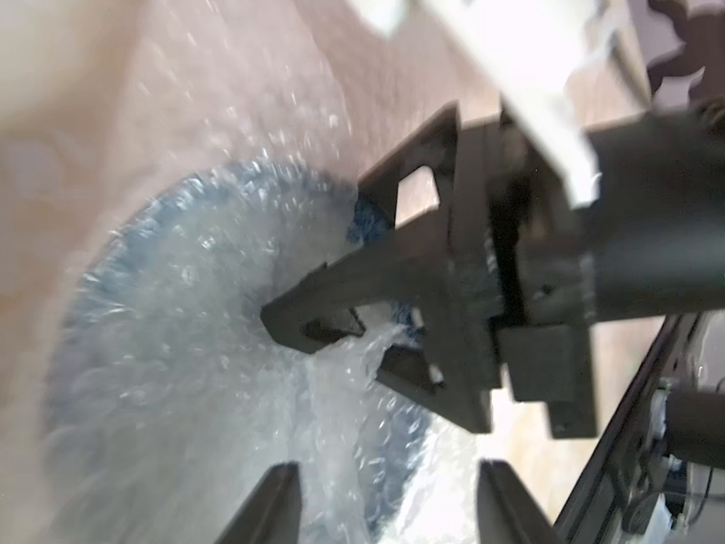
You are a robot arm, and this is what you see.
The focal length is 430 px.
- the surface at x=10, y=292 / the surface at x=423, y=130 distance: 0.141 m
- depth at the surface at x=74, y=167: 0.143 m
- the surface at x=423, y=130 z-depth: 0.159 m
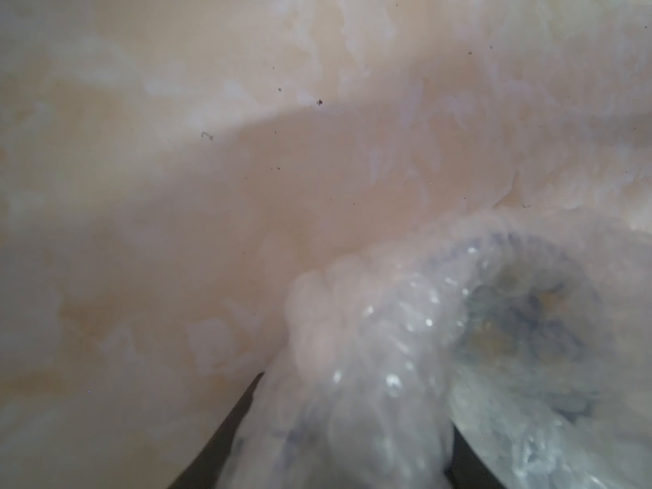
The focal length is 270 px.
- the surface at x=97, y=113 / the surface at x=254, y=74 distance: 0.046 m
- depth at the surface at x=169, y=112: 0.082 m
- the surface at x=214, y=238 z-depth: 0.088 m
